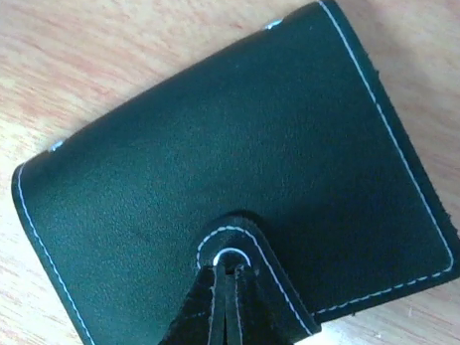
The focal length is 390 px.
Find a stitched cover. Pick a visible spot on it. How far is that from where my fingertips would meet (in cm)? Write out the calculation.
Where the fingertips would meet: at (225, 285), depth ~ 9.5 cm
Stitched cover: at (281, 129), depth ~ 9.7 cm
Forward = object depth - fingertip depth = 9.7 - 9.5 = 0.2 cm
Right of the fingertips ~ 1.4 cm
Down from the fingertips ~ -3.8 cm
Distance = sqrt(forward**2 + right**2 + down**2) = sqrt(0.2**2 + 1.4**2 + (-3.8)**2) = 4.1 cm
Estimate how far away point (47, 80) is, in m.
0.13
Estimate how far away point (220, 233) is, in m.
0.10
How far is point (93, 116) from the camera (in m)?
0.13
